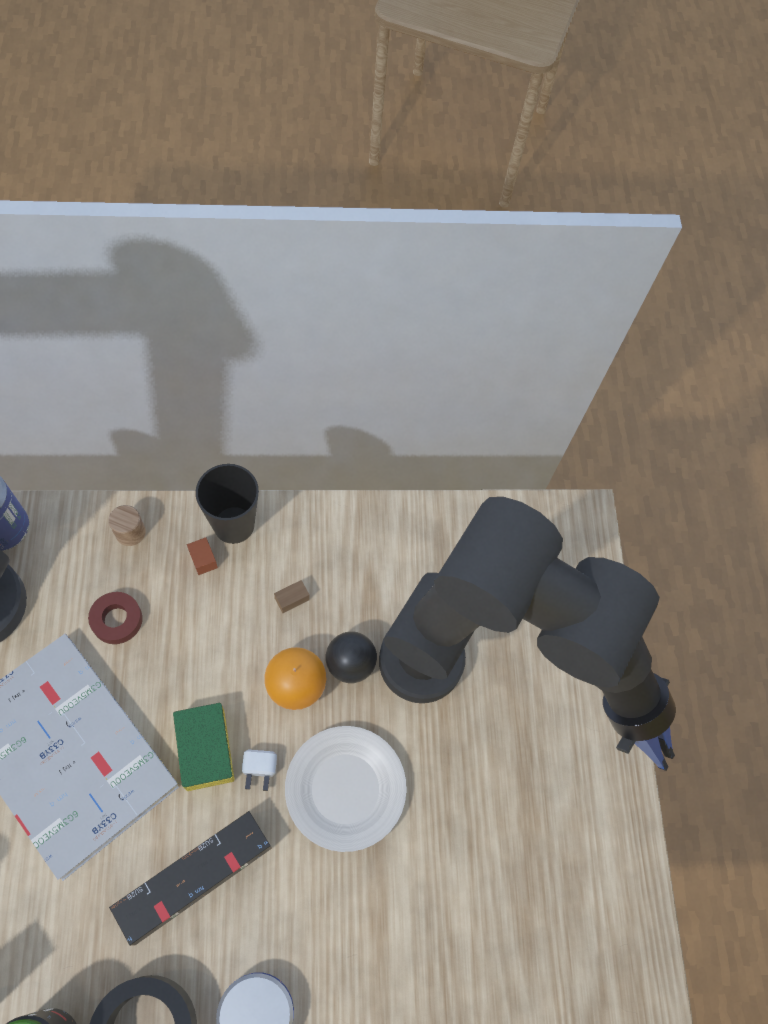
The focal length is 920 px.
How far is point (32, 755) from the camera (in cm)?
112.3
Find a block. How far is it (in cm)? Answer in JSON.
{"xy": [291, 596], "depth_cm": 123.0}
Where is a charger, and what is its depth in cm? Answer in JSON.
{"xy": [259, 766], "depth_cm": 113.4}
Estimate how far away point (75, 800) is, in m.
1.10
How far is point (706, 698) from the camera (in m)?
1.98
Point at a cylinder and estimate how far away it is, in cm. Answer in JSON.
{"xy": [127, 525], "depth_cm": 123.0}
